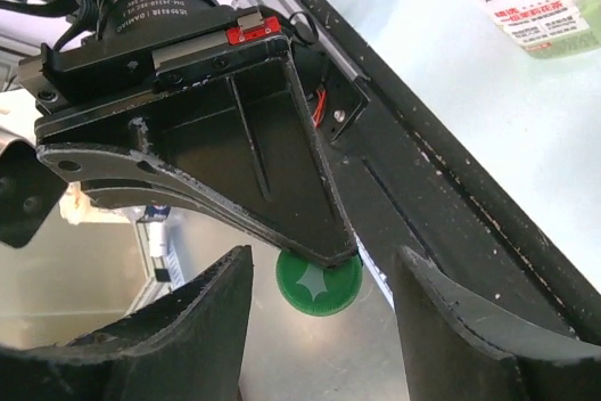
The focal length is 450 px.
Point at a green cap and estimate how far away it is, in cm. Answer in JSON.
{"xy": [321, 292], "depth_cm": 15.1}
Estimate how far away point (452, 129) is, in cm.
44.3
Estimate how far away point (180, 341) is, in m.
0.073
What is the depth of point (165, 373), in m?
0.066
